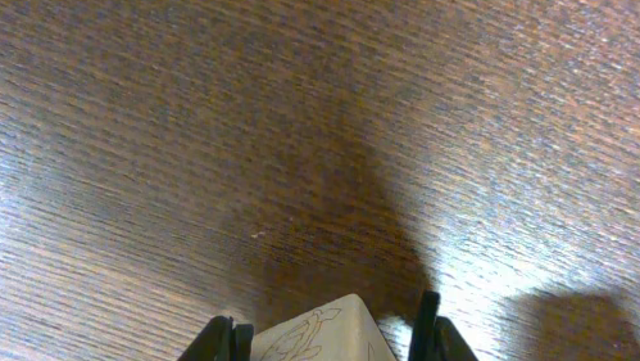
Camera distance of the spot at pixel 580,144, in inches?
3.5 inches
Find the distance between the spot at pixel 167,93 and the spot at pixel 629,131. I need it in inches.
3.8 inches
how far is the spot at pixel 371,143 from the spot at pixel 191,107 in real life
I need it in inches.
1.6 inches
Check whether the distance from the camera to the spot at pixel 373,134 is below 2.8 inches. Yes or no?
no
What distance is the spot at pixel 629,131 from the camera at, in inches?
3.4 inches
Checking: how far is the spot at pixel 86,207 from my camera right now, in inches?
3.9 inches
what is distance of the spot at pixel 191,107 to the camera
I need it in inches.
3.5 inches
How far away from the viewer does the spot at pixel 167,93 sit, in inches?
3.5 inches
